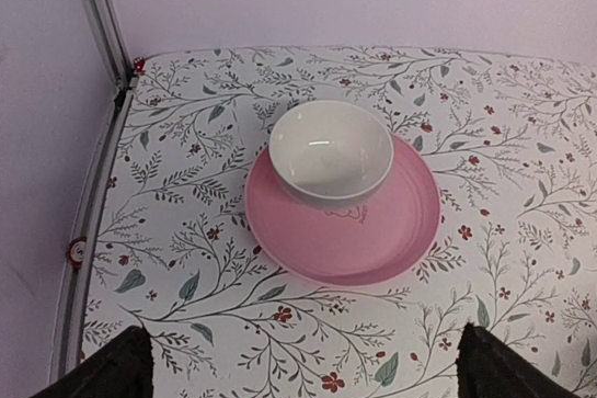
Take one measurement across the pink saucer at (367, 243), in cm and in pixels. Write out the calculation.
True span ≈ 19.3 cm
Edges: (250, 223), (440, 205)
Span in the image = sqrt((440 - 250)^2 + (223 - 205)^2) = 191 px
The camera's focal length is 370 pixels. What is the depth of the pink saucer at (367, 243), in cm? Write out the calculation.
Depth = focal length * true span / span in the image = 370 * 19.3 / 191 = 37.4 cm
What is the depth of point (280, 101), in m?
0.476
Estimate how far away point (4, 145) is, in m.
0.275
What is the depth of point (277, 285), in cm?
33.3
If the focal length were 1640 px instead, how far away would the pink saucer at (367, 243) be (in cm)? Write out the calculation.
Depth = focal length * true span / span in the image = 1640 * 19.3 / 191 = 165.7 cm
